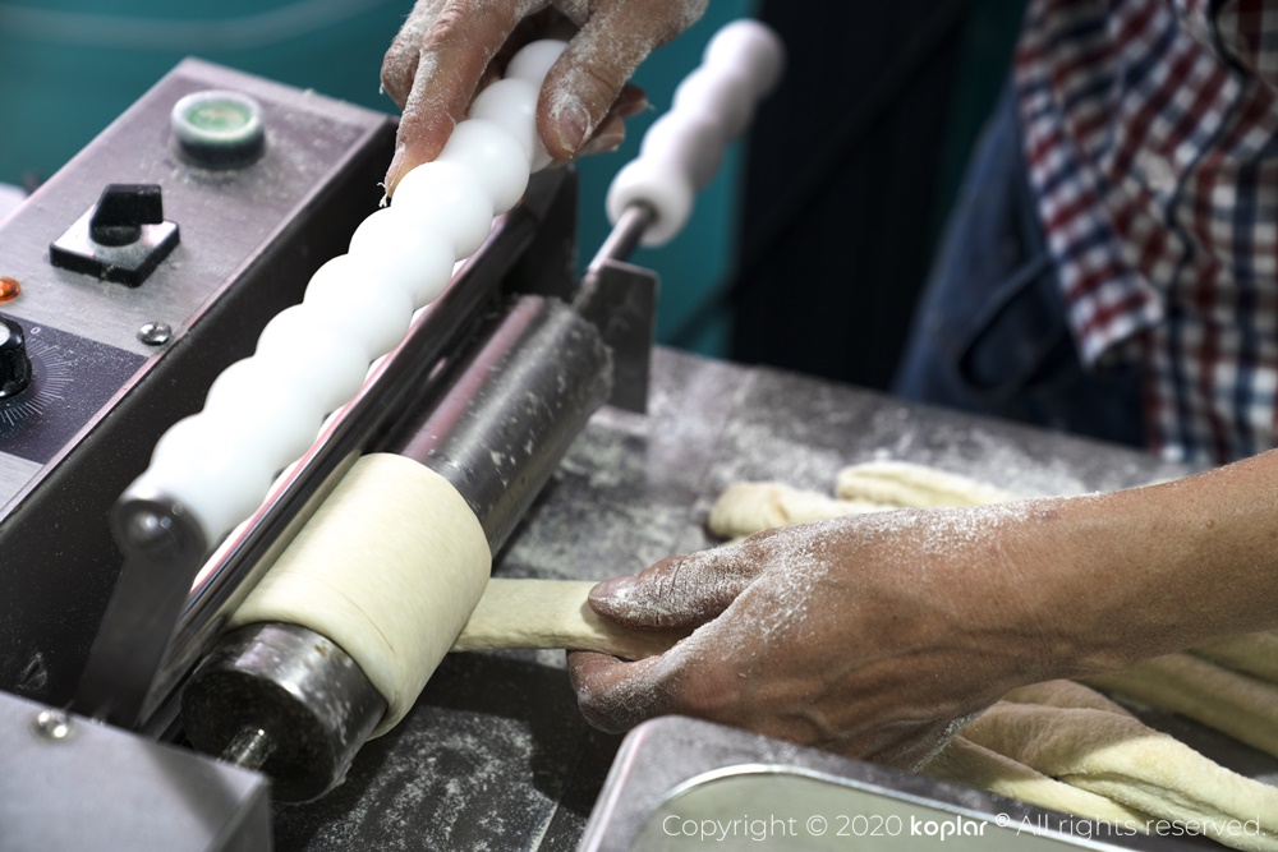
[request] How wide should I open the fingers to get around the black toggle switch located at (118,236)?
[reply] 0.040 m
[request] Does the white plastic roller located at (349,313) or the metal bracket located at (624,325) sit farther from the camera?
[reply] the metal bracket
